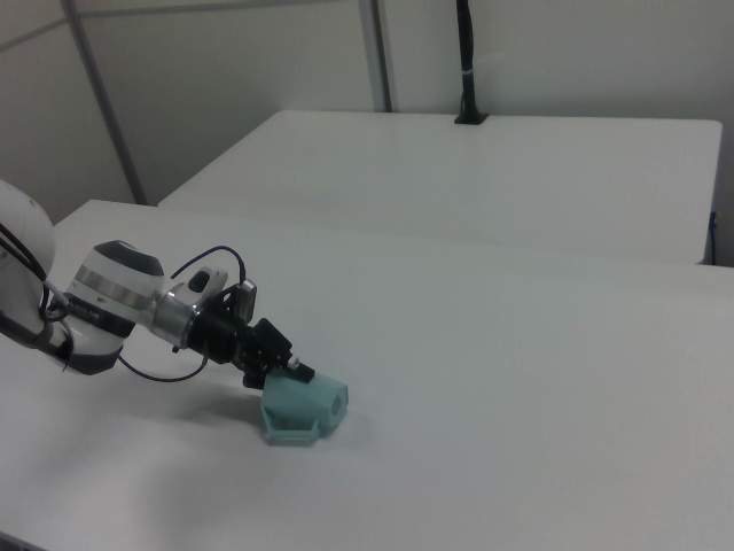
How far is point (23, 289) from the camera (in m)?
0.727
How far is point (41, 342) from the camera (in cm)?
81.4
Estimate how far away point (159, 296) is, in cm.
98.6
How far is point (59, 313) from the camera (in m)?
0.910
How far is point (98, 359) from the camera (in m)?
0.907
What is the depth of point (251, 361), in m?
0.998
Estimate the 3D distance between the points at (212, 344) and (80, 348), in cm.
17.4
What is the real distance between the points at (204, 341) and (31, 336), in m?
0.242
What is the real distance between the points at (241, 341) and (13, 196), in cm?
38.1
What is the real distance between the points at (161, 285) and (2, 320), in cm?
26.1
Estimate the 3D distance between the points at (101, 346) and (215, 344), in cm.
15.0
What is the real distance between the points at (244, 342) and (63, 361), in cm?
23.4
